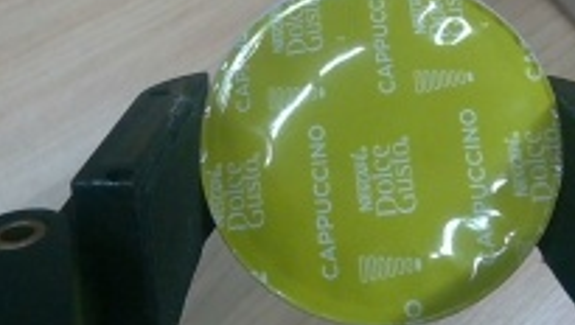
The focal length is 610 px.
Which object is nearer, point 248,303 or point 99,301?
point 99,301

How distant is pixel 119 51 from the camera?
0.684 feet

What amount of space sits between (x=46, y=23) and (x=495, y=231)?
184mm

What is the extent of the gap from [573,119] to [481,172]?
0.017 metres

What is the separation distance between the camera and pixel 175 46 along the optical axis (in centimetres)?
20.8

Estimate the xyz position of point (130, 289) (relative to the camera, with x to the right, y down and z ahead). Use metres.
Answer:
(-0.019, 0.015, 0.075)

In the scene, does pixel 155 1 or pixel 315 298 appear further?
pixel 155 1

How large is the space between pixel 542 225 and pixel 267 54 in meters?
0.042

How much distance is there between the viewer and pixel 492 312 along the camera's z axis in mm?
182

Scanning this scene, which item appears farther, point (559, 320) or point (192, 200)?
point (559, 320)

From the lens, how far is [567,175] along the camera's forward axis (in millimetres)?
84

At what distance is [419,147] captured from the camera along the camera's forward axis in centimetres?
7.7

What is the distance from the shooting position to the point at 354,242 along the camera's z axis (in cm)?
7.7

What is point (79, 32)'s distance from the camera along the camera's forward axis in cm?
21.1

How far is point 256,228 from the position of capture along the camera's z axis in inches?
3.14

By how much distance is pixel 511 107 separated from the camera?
0.077 m

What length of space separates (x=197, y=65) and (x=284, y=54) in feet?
0.425

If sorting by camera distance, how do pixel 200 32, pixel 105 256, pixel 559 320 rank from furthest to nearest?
pixel 200 32, pixel 559 320, pixel 105 256

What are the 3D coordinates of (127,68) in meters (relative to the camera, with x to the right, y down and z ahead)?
(-0.054, -0.032, 0.207)

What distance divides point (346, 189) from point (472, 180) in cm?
1.6

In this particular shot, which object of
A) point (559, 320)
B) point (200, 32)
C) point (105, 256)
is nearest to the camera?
point (105, 256)

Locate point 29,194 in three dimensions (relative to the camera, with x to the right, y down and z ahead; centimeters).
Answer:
(-8.1, 1.0, 19.5)
